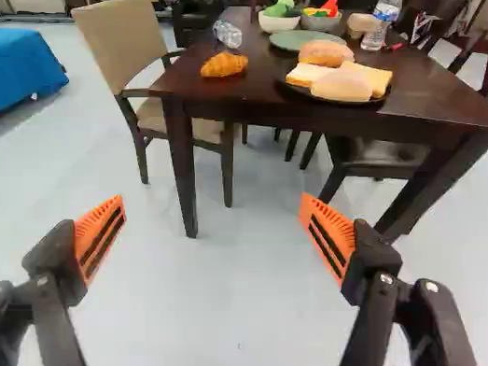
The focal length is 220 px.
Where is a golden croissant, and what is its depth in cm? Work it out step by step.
Pixel: (225, 64)
Edge pixels: (224, 51), (224, 76)
Span in pixels = 76 - 51 = 25 px
Physical span ≈ 6.2 cm
Distance = focal length · physical span / span in pixels = 220 · 6.2 / 25 = 54.6 cm
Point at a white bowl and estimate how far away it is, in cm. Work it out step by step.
Pixel: (271, 24)
Edge pixels: (258, 21), (295, 25)
Span in pixels = √((295 - 258)² + (25 - 21)²) = 37 px
Physical span ≈ 14.3 cm
Distance = focal length · physical span / span in pixels = 220 · 14.3 / 37 = 85.0 cm
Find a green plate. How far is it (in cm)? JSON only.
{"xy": [291, 39], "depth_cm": 80.4}
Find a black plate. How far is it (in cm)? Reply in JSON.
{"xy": [293, 91], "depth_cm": 51.4}
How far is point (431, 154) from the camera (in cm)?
52.4
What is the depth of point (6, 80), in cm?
159.6
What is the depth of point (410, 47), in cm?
76.8
